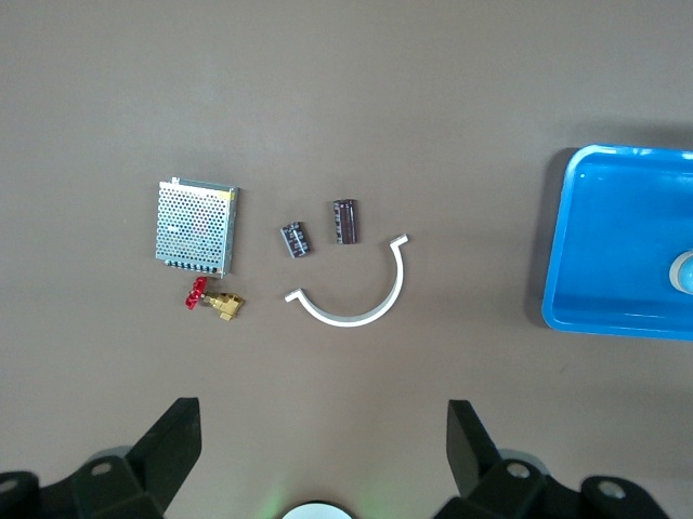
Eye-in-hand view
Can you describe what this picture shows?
A few small hardware and electronic parts lie on a plain grey-brown surface, with a blue container at the right and black gripper fingers at the bottom.
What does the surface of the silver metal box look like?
It is covered with many small round holes.
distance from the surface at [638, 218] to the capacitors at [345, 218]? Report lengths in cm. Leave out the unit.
42.1
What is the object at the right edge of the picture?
A blue plastic tray
